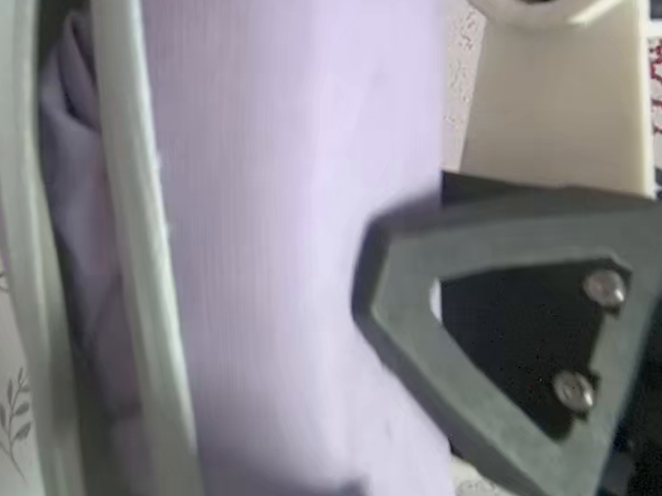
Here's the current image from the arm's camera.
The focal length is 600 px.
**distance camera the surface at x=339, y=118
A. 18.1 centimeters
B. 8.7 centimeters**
B.

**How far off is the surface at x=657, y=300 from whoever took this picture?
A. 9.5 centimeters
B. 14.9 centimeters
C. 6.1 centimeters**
B.

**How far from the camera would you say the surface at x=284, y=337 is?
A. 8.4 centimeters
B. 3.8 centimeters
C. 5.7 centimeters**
A.

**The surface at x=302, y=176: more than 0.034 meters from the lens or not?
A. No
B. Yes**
B.

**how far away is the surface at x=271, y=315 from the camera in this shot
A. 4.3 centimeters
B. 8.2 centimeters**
B.

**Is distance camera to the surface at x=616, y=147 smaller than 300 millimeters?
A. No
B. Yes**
B.

